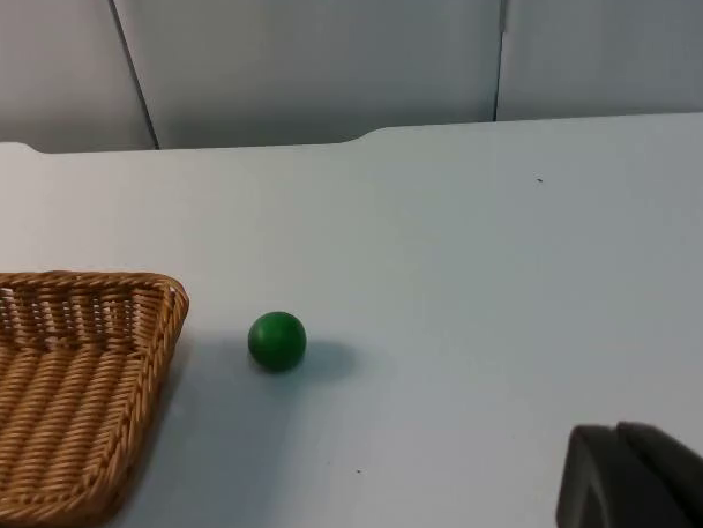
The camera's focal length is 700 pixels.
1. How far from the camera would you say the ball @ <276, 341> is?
approximately 20.4 inches
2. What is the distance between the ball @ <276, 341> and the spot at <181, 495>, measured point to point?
approximately 4.9 inches
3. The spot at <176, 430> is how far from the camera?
approximately 19.9 inches
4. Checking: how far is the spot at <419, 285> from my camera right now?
approximately 23.7 inches
